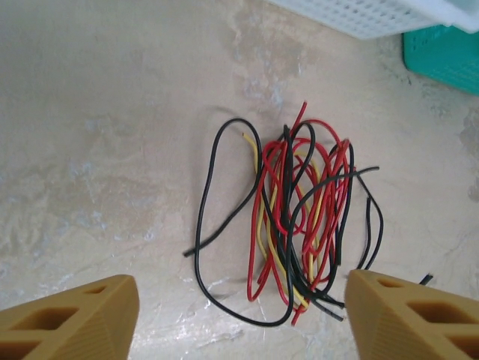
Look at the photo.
If a grasp were aimed at the exact centre of this view, on which side of the gripper would the white basket at (364, 19) be, right or left? -> right
Would a gripper entering from the left border of the photo reach the white basket at (364, 19) sooner than one entering from the right border? -> no
